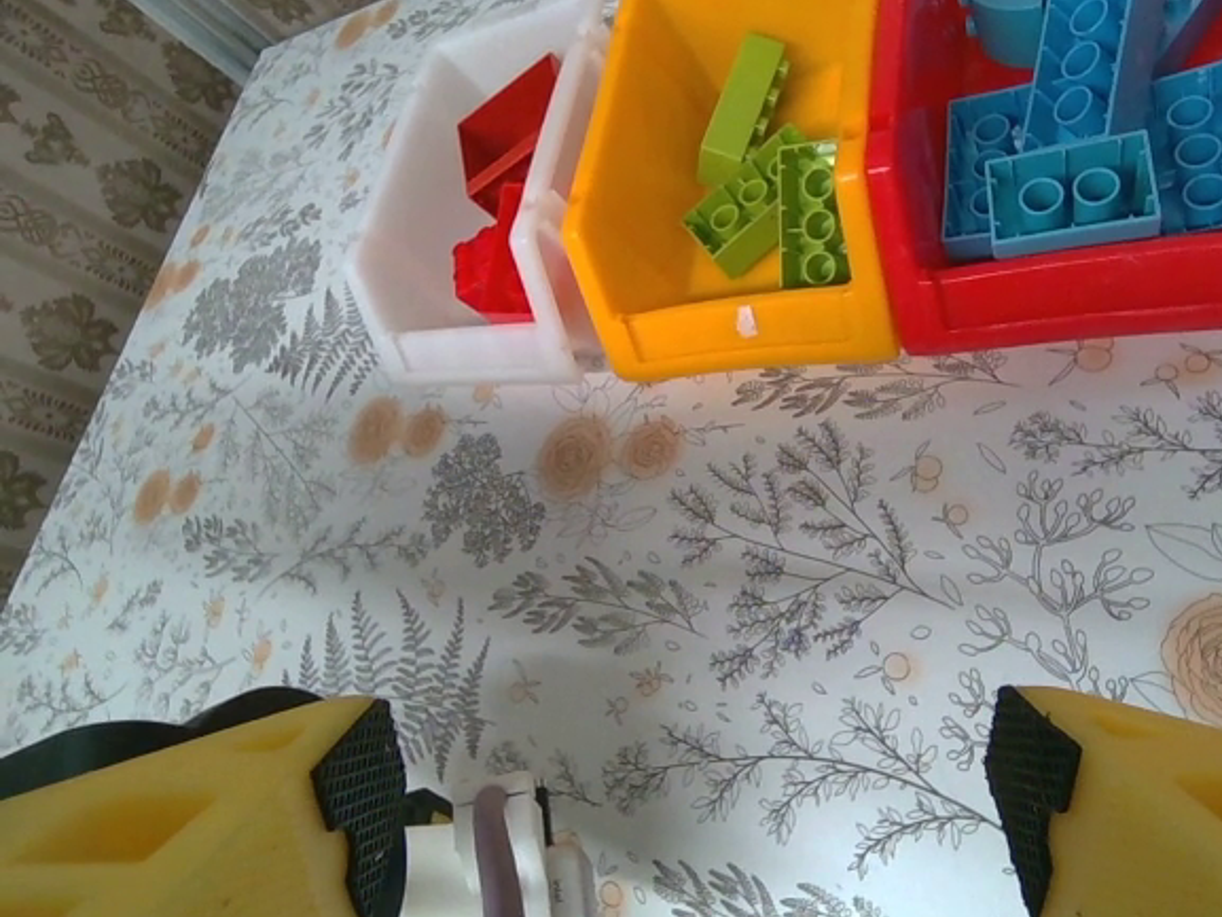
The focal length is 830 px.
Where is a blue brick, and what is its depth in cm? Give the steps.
Location: (1104, 13)
Endpoints: (1041, 44), (1152, 64)
Apparent span = √((1152 - 1041)² + (64 - 44)²) = 113 px
Real span ≈ 3.7 cm
Distance = focal length · real span / apparent span = 830 · 3.7 / 113 = 27.2 cm
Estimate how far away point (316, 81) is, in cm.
67.9
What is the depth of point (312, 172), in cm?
62.1
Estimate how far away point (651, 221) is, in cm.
35.4
